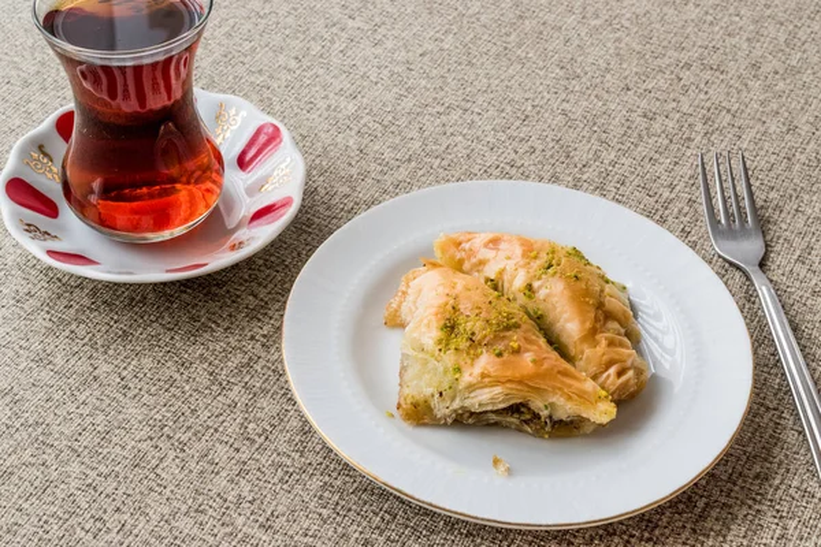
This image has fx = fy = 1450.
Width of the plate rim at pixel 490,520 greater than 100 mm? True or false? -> true
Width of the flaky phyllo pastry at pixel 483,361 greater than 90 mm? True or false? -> false
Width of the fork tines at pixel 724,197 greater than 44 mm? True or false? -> false
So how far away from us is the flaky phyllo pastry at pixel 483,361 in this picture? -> 526 mm
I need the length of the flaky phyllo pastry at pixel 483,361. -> 87 mm
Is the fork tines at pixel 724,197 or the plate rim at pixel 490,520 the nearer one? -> the plate rim
